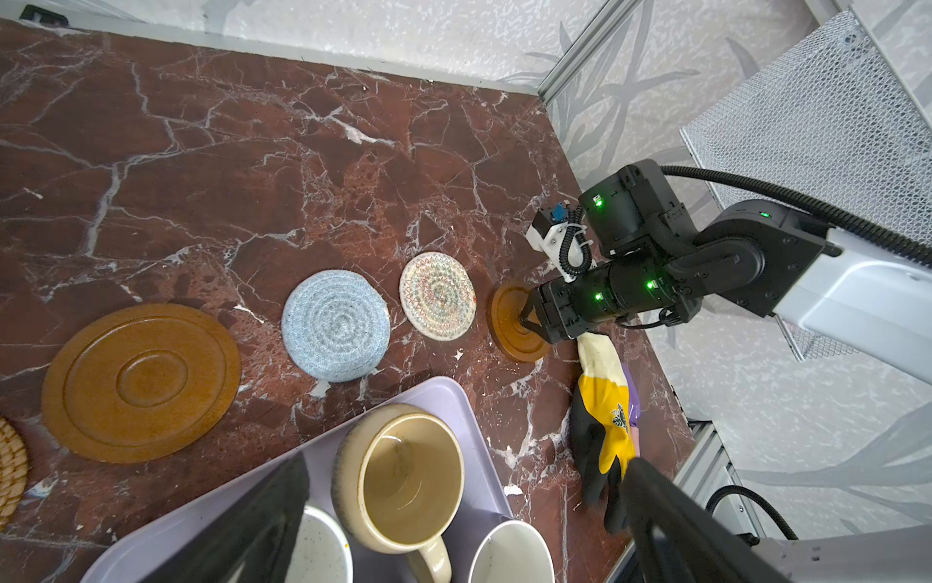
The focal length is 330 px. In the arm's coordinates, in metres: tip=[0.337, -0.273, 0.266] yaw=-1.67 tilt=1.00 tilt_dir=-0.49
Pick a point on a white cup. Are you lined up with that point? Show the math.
White cup: at (322, 559)
Going straight down, the gripper lands at: (329, 462)
Offset right in the image ≈ 0.000 m
Offset up in the image ≈ -0.053 m
Image right, in the arm's axes = (cos(yaw), sin(yaw)) = (cos(-1.67), sin(-1.67)) = (-0.099, -0.995)
Image up, in the arm's axes = (-sin(yaw), cos(yaw)) = (0.995, -0.099)
Move = offset right × image right + offset up × image up = 0.000 × (-0.099, -0.995) + (-0.053) × (0.995, -0.099) = (-0.053, 0.005) m
Goal = tip + move = (0.337, -0.273) + (-0.053, 0.005) = (0.284, -0.268) m
Length of the move = √((-0.053)² + 0.005²) = 0.053 m
Lined up (within 0.02 m)? 0.053 ≥ 0.02, so no
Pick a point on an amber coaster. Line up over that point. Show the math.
Amber coaster: at (141, 385)
Going straight down, the gripper lands at: (329, 462)
Offset right in the image ≈ -0.134 m
Offset up in the image ≈ 0.051 m
Image right, in the arm's axes = (cos(yaw), sin(yaw)) = (cos(-1.67), sin(-1.67)) = (-0.099, -0.995)
Image up, in the arm's axes = (-sin(yaw), cos(yaw)) = (0.995, -0.099)
Move = offset right × image right + offset up × image up = -0.134 × (-0.099, -0.995) + 0.051 × (0.995, -0.099) = (0.064, 0.128) m
Goal = tip + move = (0.337, -0.273) + (0.064, 0.128) = (0.401, -0.145) m
Length of the move = √(0.064² + 0.128²) = 0.143 m
Lined up before the move (within 0.02 m)? 0.143 ≥ 0.02, so no
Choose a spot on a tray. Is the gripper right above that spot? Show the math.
Tray: at (131, 559)
Going straight down, the gripper lands at: (329, 462)
Offset right in the image ≈ -0.108 m
Offset up in the image ≈ -0.053 m
Image right, in the arm's axes = (cos(yaw), sin(yaw)) = (cos(-1.67), sin(-1.67)) = (-0.099, -0.995)
Image up, in the arm's axes = (-sin(yaw), cos(yaw)) = (0.995, -0.099)
Move = offset right × image right + offset up × image up = -0.108 × (-0.099, -0.995) + (-0.053) × (0.995, -0.099) = (-0.042, 0.113) m
Goal = tip + move = (0.337, -0.273) + (-0.042, 0.113) = (0.295, -0.160) m
Length of the move = √((-0.042)² + 0.113²) = 0.121 m
Lined up (within 0.02 m)? 0.121 ≥ 0.02, so no
